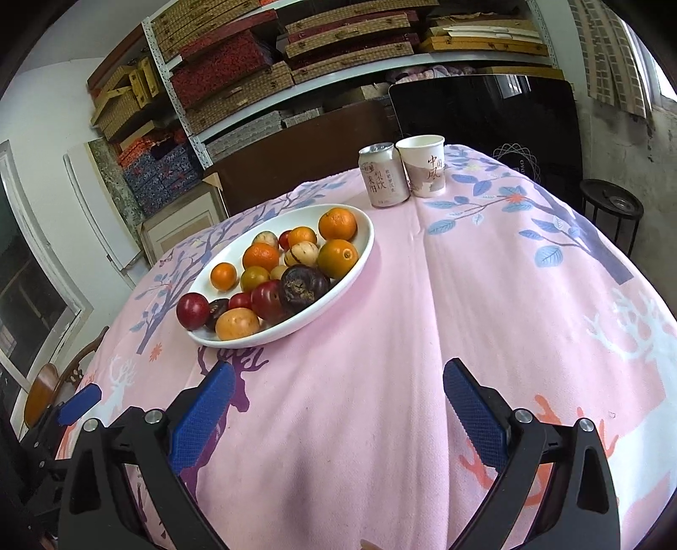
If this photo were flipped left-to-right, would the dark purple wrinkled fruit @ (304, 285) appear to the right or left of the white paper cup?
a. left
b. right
b. right
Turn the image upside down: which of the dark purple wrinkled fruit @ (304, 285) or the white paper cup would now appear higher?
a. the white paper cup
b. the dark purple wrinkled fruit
b. the dark purple wrinkled fruit
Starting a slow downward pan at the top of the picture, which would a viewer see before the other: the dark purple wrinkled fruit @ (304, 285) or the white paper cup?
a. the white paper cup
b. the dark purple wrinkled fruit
a. the white paper cup
